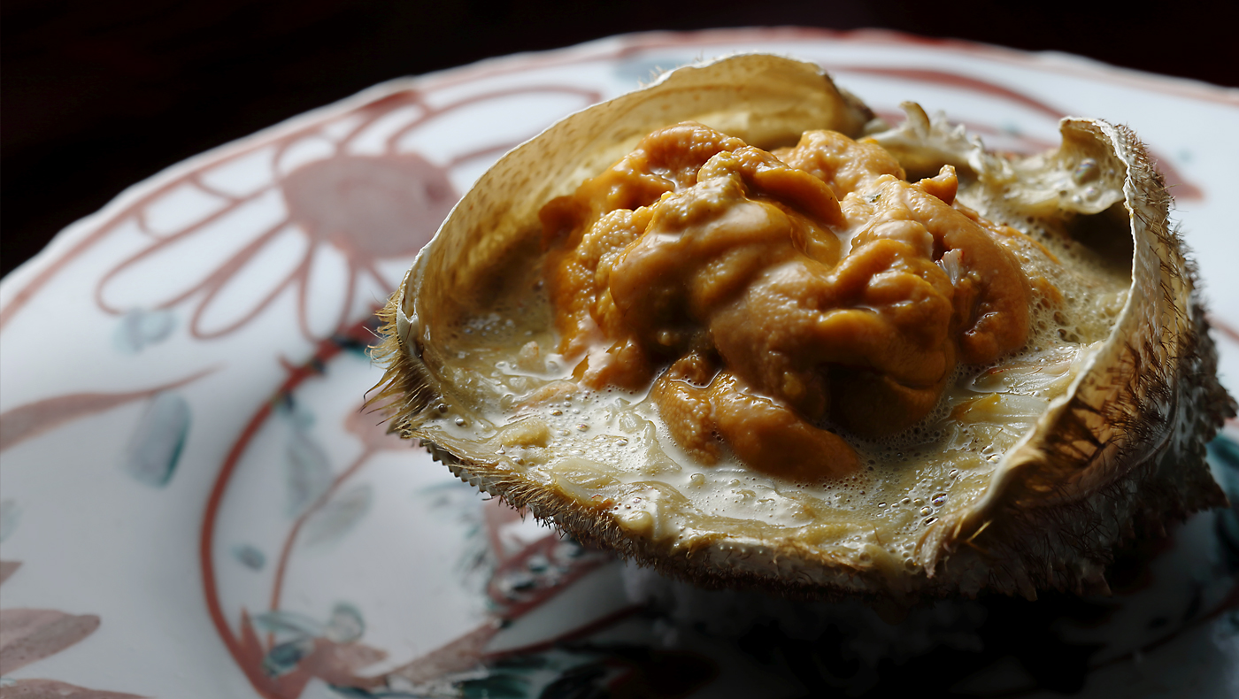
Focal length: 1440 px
Prompt: How far is the crab shell bowl from where the picture was taken? Tell me briefly.
Response: Along the camera's viewing axis, the crab shell bowl is 15.6cm out.

Prompt: How far is the sea urchin roe from where the picture was taken? Tell me briefly.
Response: Along the camera's viewing axis, the sea urchin roe is 15.5cm out.

Prompt: How far is the point at (297, 502) from where the picture was taken? Tell me briefly.
Response: Along the camera's viewing axis, the point at (297, 502) is 20.0cm out.

Prompt: How far is the point at (75, 565) from where the picture was taken? Tell me briefly.
Response: Along the camera's viewing axis, the point at (75, 565) is 18.4cm out.

Prompt: How far is the point at (126, 472) from where the picture was taken? Tell me briefly.
Response: Along the camera's viewing axis, the point at (126, 472) is 19.7cm out.

